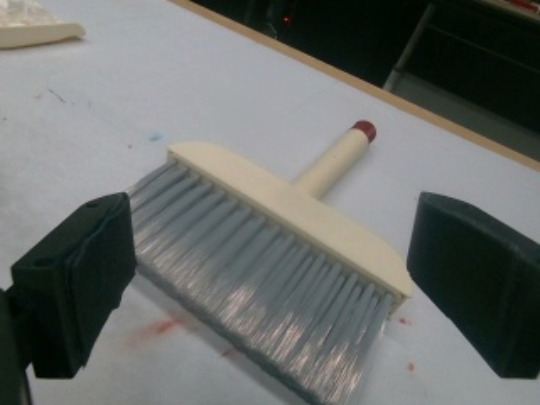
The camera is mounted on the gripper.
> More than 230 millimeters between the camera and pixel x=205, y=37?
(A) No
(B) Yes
(B)
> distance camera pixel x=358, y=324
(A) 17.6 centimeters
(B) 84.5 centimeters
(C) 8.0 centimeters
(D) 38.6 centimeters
(A)
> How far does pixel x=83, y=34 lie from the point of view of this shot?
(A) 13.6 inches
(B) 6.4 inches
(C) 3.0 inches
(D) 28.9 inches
(A)
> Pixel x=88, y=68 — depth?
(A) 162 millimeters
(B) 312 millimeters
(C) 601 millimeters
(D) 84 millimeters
(B)
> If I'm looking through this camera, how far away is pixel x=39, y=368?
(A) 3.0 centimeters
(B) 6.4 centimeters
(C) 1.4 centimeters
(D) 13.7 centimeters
(B)
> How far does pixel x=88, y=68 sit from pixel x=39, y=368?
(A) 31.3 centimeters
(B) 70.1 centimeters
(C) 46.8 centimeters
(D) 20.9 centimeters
(A)
